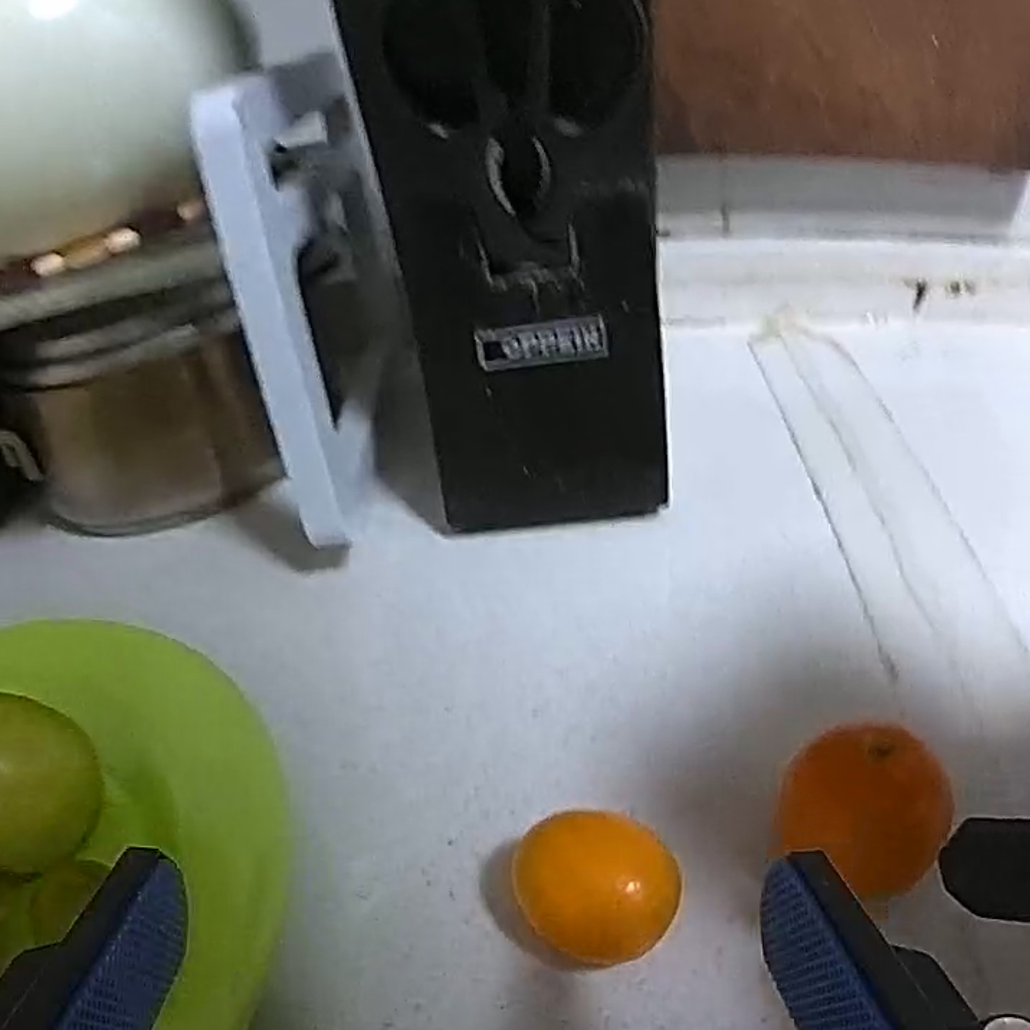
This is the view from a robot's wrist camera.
Question: Exchanging the large yellow-green round fruit at x=7, y=763 with the small orange at x=599, y=885, does the large yellow-green round fruit at x=7, y=763 travel toward the image's right or left side?
Answer: right

Question: Rotate the picture 90 degrees anticlockwise: which edge, bottom or top, is the large yellow-green round fruit at x=7, y=763 now closer to?
Answer: bottom

Question: Gust hitting the round lime-green plastic plate at x=192, y=768 on its outward-facing side: would it move left or right in the photo?
Answer: right

